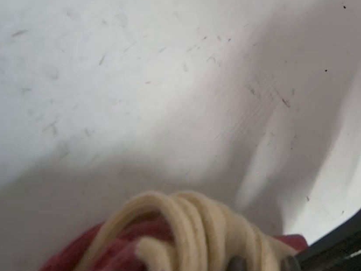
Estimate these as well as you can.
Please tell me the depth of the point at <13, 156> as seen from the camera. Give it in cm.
Roughly 9.3 centimetres.
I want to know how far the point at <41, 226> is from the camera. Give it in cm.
Close to 9.8 centimetres.
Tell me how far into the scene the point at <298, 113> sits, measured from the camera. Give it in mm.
171 millimetres, roughly.
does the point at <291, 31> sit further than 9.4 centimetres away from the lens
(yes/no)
Yes.
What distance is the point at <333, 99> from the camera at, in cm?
Roughly 19.8 centimetres from the viewpoint.
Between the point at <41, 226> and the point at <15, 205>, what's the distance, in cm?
Approximately 0.9 centimetres.
